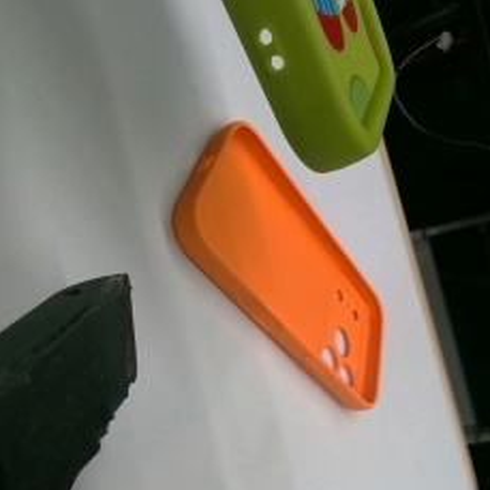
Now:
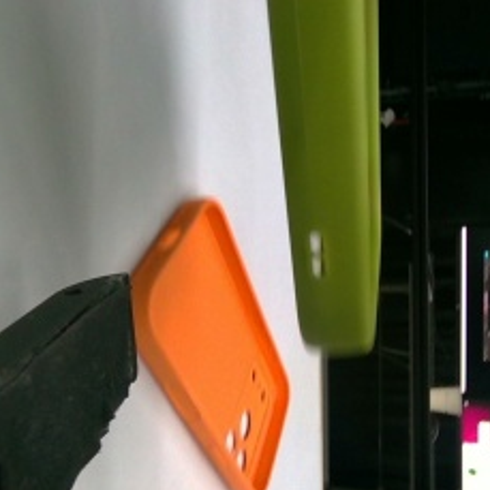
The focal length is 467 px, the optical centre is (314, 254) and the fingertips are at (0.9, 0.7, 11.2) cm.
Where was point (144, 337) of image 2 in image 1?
[199, 252]
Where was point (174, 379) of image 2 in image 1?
[246, 294]
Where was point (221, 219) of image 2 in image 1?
[255, 138]
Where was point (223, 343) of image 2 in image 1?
[294, 262]
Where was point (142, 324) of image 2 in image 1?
[193, 240]
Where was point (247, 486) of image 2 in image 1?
[356, 398]
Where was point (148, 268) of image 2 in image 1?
[191, 189]
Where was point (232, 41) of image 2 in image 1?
out of view
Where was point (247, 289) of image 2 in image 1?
[303, 206]
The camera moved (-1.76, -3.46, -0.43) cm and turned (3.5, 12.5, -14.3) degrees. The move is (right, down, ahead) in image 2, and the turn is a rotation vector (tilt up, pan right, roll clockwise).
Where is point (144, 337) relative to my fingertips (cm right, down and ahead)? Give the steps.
Match in image 1: (199, 252)
Lens distortion: small
Without the rotation = (199, 252) rotated by (-3.5, -12.5, 14.3) degrees = (85, 237)
Disparity in y = 237 - 337 = -100 px
Pixels from centre = 237 - 254 = -17 px
Depth = (focal length * move down - pixels from centre * move ahead) / disparity = (467 * (-3.46) - (-17) * (-0.43)) / (-100) = (-1615.82 - 7.31) / (-100) = -1623.13 / (-100) = 16.2 cm
Right of the camera = (x - centre x) * depth / focal length = (144 - 314) * 16.2 / 467 = -5.9 cm
Down from the camera = (y - centre y) * depth / focal length = (337 - 254) * 16.2 / 467 = 2.9 cm
Offset = (right, down, depth) - fingertips = (-5.9, 2.9, 16.2) - (0.9, 0.7, 11.2) = (-6.8, 2.2, 5.0) cm
Between the fingers? no
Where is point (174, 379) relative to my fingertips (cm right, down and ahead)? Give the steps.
Match in image 1: (246, 294)
Lens distortion: small
Without the rotation = (246, 294) rotated by (-3.5, -12.5, 14.3) degrees = (125, 293)
Disparity in y = 293 - 379 = -86 px
Pixels from centre = 293 - 254 = 39 px
Depth = (focal length * move down - pixels from centre * move ahead) / disparity = (467 * (-3.46) - 39 * (-0.43)) / (-86) = (-1615.82 - (-16.77)) / (-86) = -1599.05 / (-86) = 18.6 cm
Right of the camera = (x - centre x) * depth / focal length = (174 - 314) * 18.6 / 467 = -5.6 cm
Down from the camera = (y - centre y) * depth / focal length = (379 - 254) * 18.6 / 467 = 5.0 cm
Offset = (right, down, depth) - fingertips = (-5.6, 5.0, 18.6) - (0.9, 0.7, 11.2) = (-6.5, 4.3, 7.4) cm
Between the fingers? no
